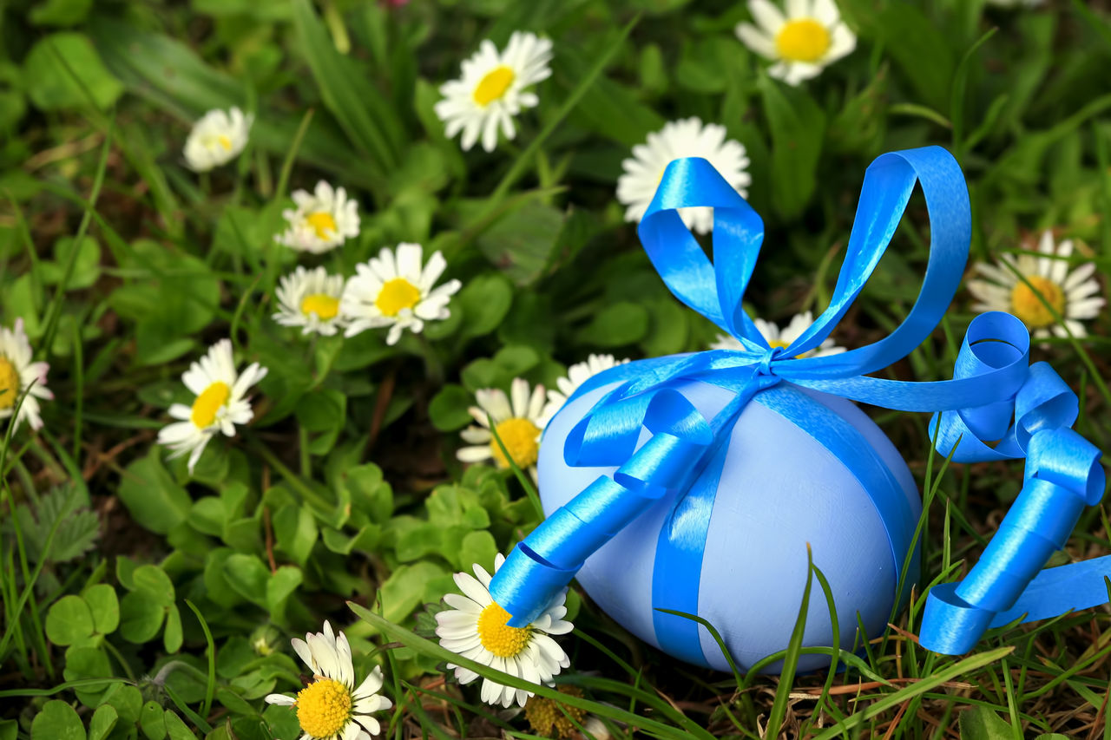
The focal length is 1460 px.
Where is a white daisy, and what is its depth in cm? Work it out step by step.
Location: (501, 639)
Opposite edges: (443, 598), (555, 675)
Apparent size = √((555 - 443)² + (675 - 598)²) = 136 px
True size ≈ 2.1 cm
Distance = focal length · true size / apparent size = 1460 · 2.1 / 136 = 22.5 cm
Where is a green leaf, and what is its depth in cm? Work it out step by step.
Location: (792, 145)
Opposite edges: (788, 86), (796, 216)
Apparent size = √((796 - 788)² + (216 - 86)²) = 130 px
True size ≈ 2.6 cm
Distance = focal length · true size / apparent size = 1460 · 2.6 / 130 = 29.2 cm
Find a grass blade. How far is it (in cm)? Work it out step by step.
Location: (915, 690)
Opposite edges: (814, 739), (1012, 645)
Apparent size = √((1012 - 814)² + (739 - 645)²) = 219 px
True size ≈ 3.1 cm
Distance = focal length · true size / apparent size = 1460 · 3.1 / 219 = 20.7 cm
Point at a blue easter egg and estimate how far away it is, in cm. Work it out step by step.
Location: (765, 525)
Opposite edges: (548, 514), (915, 521)
Apparent size = √((915 - 548)² + (521 - 514)²) = 367 px
True size ≈ 5.4 cm
Distance = focal length · true size / apparent size = 1460 · 5.4 / 367 = 21.5 cm
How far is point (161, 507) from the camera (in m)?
0.271
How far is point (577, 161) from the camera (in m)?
0.324
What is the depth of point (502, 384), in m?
0.274
